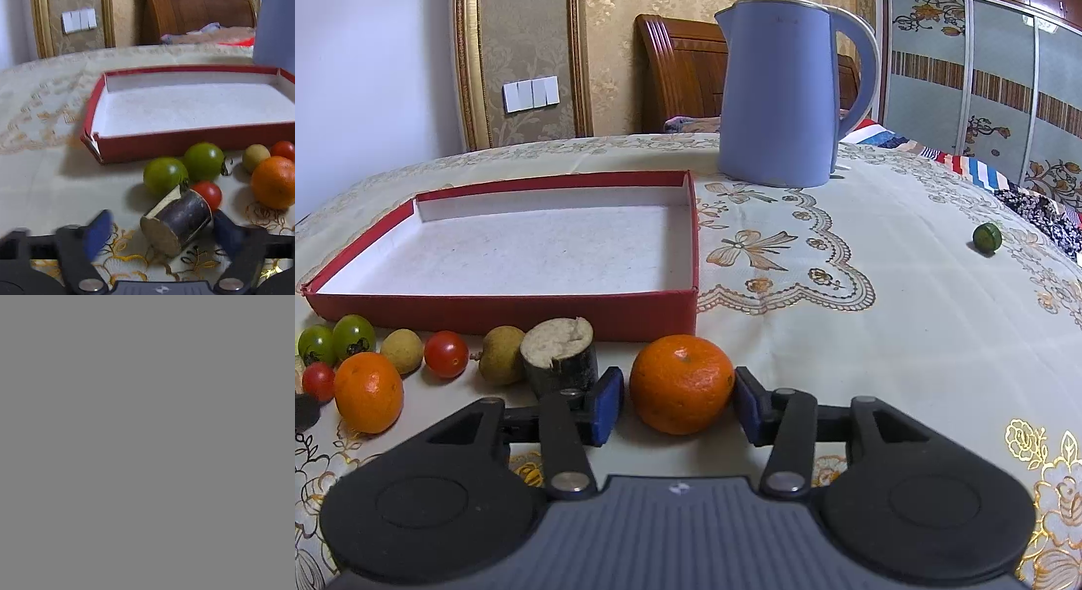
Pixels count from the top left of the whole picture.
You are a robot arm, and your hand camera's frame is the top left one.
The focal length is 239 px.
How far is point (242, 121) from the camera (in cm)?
28.6
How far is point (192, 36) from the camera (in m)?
1.258
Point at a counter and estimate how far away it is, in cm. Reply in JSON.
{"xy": [4, 168], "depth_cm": 21.7}
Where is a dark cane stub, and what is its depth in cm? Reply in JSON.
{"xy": [176, 225], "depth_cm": 13.2}
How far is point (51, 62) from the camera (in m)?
0.583
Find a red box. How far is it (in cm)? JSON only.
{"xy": [215, 136], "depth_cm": 21.6}
